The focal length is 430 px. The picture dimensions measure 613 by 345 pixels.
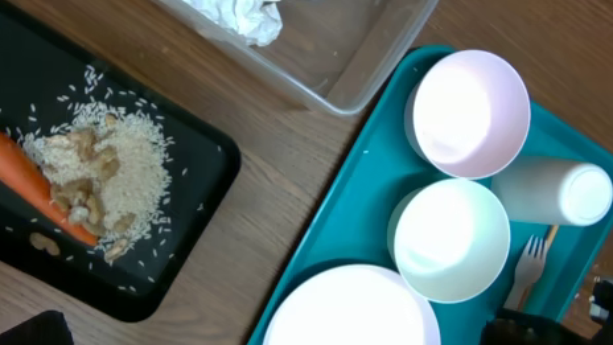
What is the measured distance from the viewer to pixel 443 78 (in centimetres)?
43.4

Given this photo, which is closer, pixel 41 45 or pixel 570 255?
pixel 41 45

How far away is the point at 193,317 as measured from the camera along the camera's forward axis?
411mm

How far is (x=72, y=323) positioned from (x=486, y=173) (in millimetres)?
418

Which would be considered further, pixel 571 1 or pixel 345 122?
pixel 571 1

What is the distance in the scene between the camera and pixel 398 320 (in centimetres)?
45.1

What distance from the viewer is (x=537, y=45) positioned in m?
0.482

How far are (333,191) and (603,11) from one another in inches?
14.38

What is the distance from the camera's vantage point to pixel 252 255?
42.2cm

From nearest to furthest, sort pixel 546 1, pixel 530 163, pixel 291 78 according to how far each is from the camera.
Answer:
pixel 291 78
pixel 530 163
pixel 546 1

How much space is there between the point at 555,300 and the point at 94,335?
49.0cm

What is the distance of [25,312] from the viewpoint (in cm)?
37.1

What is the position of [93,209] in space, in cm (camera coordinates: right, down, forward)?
(-18.7, 3.2, 36.2)

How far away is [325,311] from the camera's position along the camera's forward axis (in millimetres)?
435

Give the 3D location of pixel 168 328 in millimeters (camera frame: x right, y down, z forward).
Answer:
(-135, 152, 406)

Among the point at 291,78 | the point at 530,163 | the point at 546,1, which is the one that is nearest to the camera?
the point at 291,78

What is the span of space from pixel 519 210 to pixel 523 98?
111 millimetres

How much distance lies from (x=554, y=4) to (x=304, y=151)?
31.8 cm

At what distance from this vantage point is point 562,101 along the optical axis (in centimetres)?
49.3

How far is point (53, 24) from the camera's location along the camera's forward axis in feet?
1.207

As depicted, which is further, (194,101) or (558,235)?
(558,235)

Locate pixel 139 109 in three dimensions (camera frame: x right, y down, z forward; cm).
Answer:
(-15.4, -5.8, 38.6)

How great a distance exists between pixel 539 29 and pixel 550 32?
0.013 m
